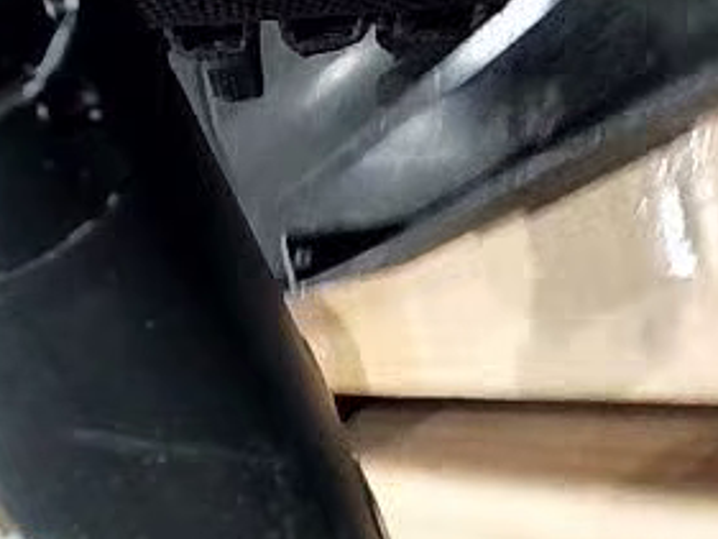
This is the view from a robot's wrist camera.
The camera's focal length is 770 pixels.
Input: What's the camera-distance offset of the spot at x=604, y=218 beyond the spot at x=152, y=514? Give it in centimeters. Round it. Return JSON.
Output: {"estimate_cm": 12}
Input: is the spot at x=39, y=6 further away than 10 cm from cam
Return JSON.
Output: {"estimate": false}
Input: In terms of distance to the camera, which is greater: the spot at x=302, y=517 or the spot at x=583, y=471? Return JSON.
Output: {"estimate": "spot at x=583, y=471"}
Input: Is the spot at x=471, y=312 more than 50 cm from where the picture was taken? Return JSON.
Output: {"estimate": false}
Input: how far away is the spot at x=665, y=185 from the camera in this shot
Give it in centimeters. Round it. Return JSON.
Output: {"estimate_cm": 17}
